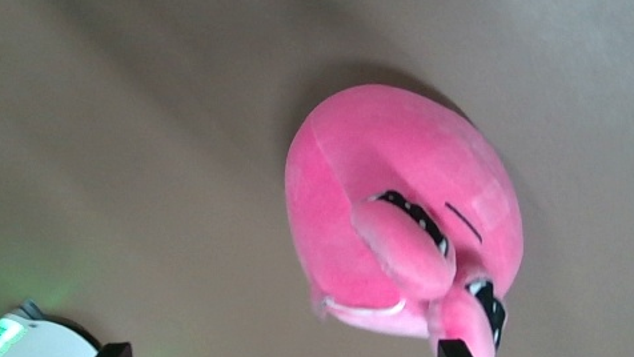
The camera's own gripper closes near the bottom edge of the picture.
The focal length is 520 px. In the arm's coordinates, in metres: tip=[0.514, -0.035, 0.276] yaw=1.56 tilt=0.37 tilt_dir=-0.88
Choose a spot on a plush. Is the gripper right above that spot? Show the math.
Plush: at (404, 213)
Where the gripper would land: (356, 208)
Gap right in the image ≈ 0.024 m
Gap up in the image ≈ -0.001 m
Image right, in the arm's axes = (cos(yaw), sin(yaw)) = (cos(1.56), sin(1.56)) = (0.011, 1.000)
Image up, in the arm's axes = (-sin(yaw), cos(yaw)) = (-1.000, 0.011)
Move = gap right × image right + gap up × image up = 0.024 × (0.011, 1.000) + (-0.001) × (-1.000, 0.011) = (0.001, 0.024) m
Target = tip + move = (0.514, -0.035) + (0.001, 0.024) = (0.515, -0.011) m
Length of the move = √(0.001² + 0.024²) = 0.024 m
Lined up (within 0.02 m)? 0.024 ≥ 0.02, so no
